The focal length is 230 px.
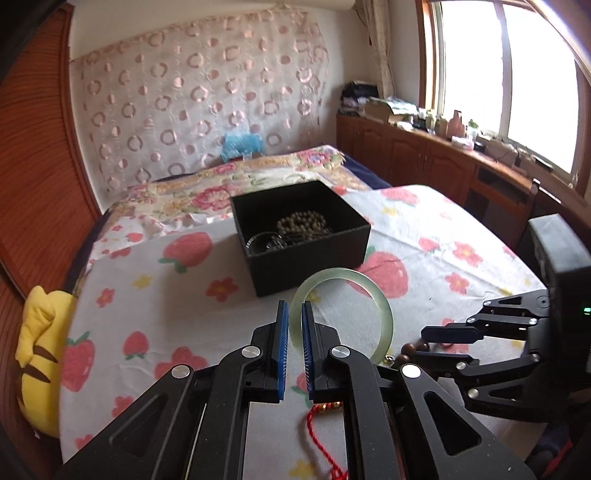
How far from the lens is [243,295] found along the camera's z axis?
231mm

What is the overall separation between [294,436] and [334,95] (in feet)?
7.943

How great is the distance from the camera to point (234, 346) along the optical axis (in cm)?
18.6

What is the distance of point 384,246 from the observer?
0.934 ft

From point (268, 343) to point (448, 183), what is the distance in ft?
4.899

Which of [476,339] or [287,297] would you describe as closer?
[476,339]

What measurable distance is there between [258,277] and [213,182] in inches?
44.16

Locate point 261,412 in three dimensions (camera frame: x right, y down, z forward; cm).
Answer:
(-2.6, 12.3, 14.1)

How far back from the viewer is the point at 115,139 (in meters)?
1.333

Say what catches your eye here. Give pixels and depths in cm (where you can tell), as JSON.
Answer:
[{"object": "open black box", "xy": [314, 255], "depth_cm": 21.7}, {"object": "bed", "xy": [258, 170], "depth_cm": 124.8}, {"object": "yellow plush toy", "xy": [36, 346]}, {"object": "clear bangle", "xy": [264, 241]}, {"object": "beaded string", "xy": [303, 223]}, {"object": "pale green jade bangle", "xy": [384, 313]}]

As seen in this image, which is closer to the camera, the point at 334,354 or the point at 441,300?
the point at 334,354

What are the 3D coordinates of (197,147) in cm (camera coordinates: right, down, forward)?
(-86.9, -92.1, 172.9)

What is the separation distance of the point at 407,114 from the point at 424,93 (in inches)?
12.73

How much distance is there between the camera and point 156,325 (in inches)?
7.84

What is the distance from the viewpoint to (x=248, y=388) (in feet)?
0.212

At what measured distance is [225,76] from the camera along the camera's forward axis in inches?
56.46

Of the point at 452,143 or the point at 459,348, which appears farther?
the point at 452,143

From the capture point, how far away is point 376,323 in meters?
0.199
